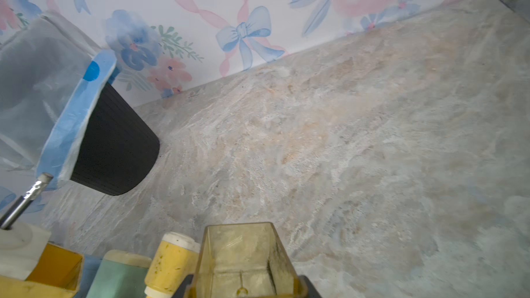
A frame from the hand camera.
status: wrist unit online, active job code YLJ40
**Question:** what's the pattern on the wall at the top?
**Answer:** Flowers, ribbons and bows

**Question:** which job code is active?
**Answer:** YLJ40

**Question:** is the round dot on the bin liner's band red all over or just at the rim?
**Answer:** Neither, the dot is blue

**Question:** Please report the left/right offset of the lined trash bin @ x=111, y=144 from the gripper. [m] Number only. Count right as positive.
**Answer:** -0.28

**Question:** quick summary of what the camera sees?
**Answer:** A mottled grey-beige surface with a dark, plastic-lined bin at the left, some yellow and green items at the lower left, and a decorated wall behind.

